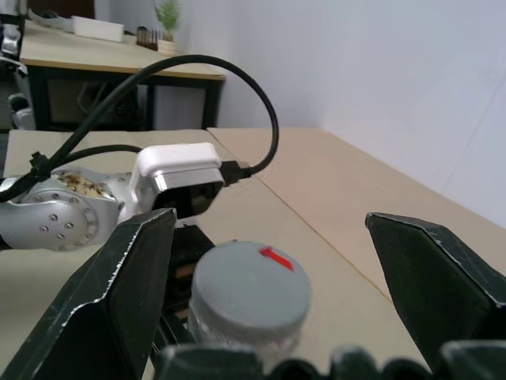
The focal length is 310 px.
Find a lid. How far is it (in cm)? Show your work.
Position in the image: (250, 289)
Endpoints: (195, 273), (307, 311)
Apparent span = √((307 − 195)² + (311 − 273)²) = 118 px
Physical span ≈ 4.9 cm
Distance = focal length × physical span / apparent span = 310 × 4.9 / 118 = 12.9 cm
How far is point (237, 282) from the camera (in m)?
0.133
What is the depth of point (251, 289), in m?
0.131
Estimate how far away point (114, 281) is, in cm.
6.0
